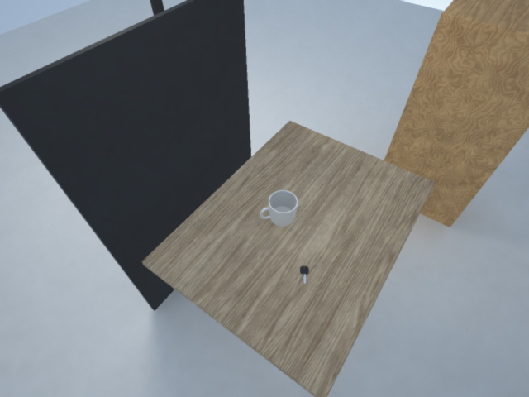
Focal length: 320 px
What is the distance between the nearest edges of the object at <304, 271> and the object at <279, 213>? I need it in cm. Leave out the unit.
16.0
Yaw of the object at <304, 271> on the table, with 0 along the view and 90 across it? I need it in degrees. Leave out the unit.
5
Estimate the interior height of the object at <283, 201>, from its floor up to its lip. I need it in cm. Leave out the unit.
8.0
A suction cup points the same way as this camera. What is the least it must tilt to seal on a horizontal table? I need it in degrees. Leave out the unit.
39
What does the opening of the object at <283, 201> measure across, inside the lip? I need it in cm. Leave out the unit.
9.1
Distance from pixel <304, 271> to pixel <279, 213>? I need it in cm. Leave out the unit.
20.1
